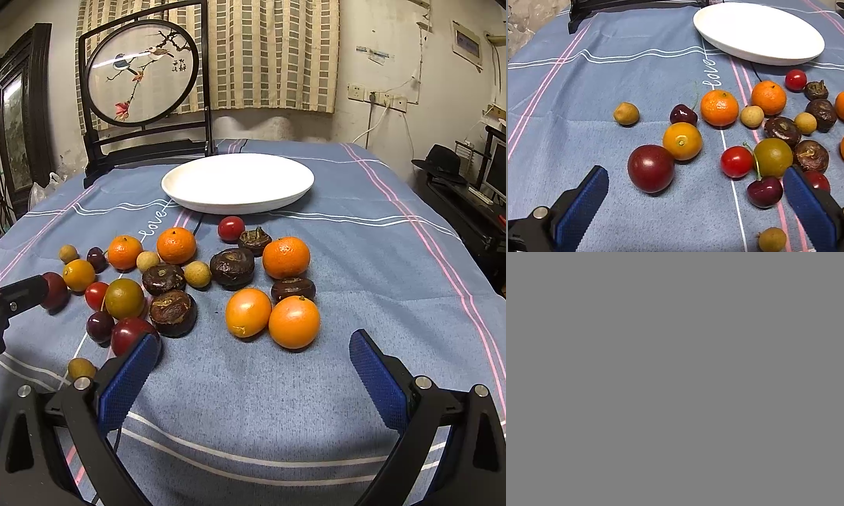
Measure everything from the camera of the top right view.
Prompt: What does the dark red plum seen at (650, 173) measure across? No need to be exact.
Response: 40 mm or so.

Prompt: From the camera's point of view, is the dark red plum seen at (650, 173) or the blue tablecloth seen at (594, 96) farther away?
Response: The blue tablecloth sits farther back.

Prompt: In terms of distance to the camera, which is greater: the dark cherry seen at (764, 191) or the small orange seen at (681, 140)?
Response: The small orange is the farther one.

